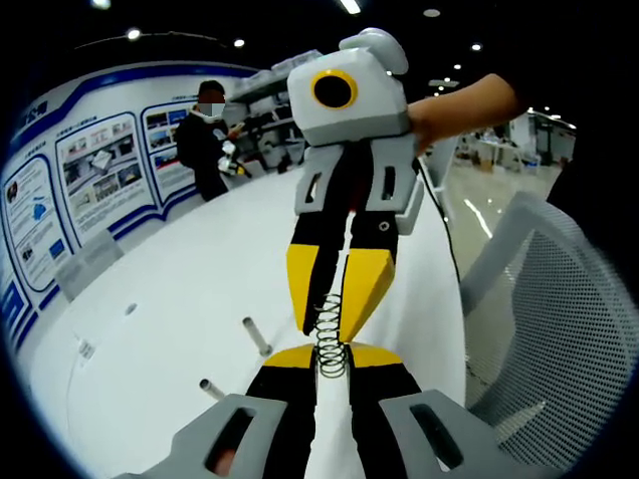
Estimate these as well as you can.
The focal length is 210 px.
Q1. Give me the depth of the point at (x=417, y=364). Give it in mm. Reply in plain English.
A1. Maybe 178 mm.

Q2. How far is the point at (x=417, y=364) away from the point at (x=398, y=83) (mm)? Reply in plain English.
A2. Estimated: 249 mm.

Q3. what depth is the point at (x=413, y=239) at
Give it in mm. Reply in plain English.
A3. Maybe 394 mm.

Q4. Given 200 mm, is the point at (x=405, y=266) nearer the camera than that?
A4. no

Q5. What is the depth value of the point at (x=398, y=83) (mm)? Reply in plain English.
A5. Looks like 106 mm.

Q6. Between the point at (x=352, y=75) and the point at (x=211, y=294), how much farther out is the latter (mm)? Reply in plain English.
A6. 251 mm.

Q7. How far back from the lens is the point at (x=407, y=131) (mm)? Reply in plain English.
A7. 123 mm, roughly.

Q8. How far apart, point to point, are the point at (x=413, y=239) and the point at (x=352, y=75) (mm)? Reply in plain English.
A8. I get 356 mm.

